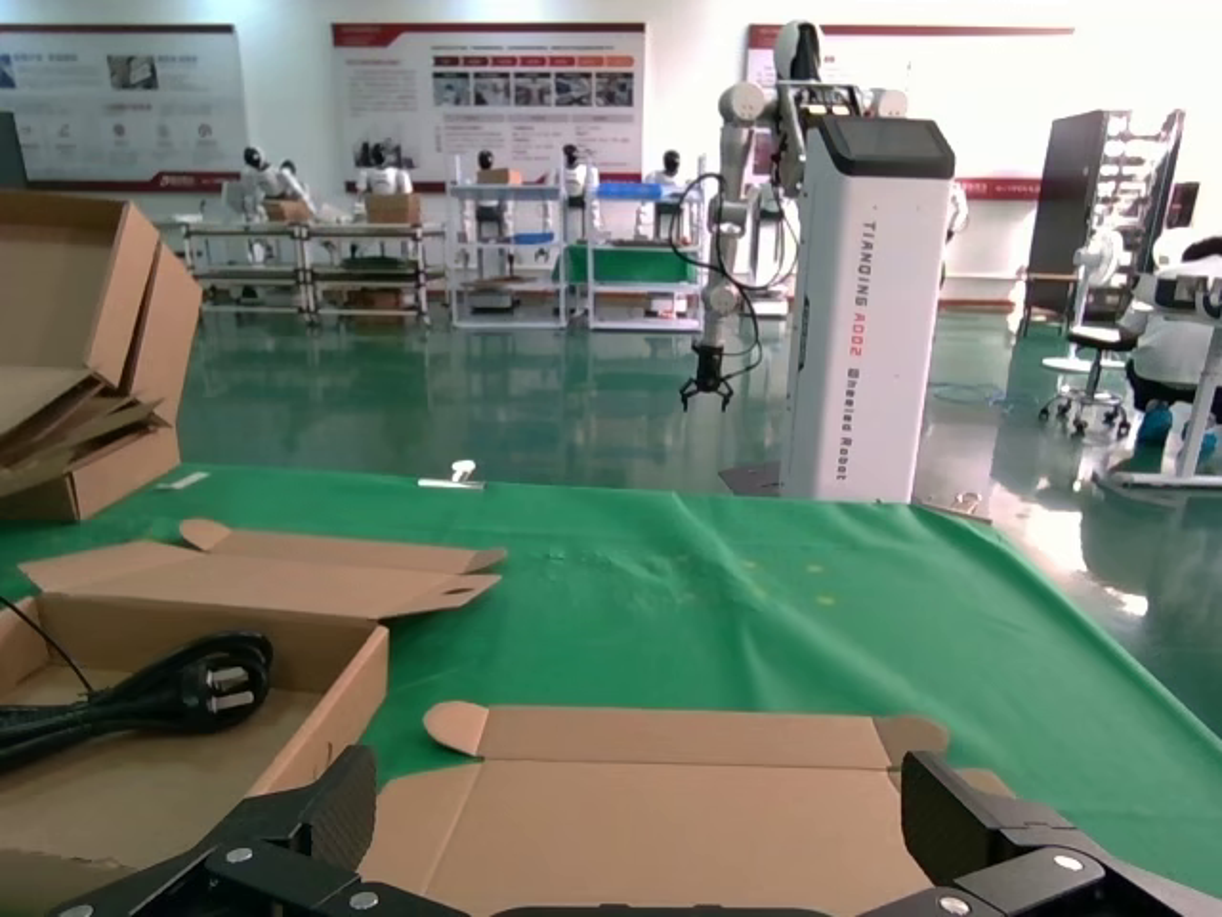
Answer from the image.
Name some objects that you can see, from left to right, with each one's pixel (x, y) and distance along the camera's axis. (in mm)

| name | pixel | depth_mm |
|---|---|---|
| open cardboard box | [81, 818] | 380 |
| open cardboard box | [98, 319] | 677 |
| wall poster | [115, 107] | 5759 |
| black power cable | [209, 684] | 432 |
| open cardboard box | [275, 211] | 5476 |
| white metal rack | [306, 281] | 5603 |
| white wheeled robot | [380, 178] | 5539 |
| open cardboard box | [400, 209] | 5330 |
| wall poster | [430, 94] | 5754 |
| white metal rack | [461, 251] | 5668 |
| open cardboard box | [493, 176] | 5434 |
| open cardboard box | [558, 807] | 391 |
| white wheeled robot | [579, 180] | 5282 |
| white metal rack | [686, 306] | 5465 |
| white wheeled robot | [869, 182] | 1518 |
| black office chair | [1104, 342] | 3206 |

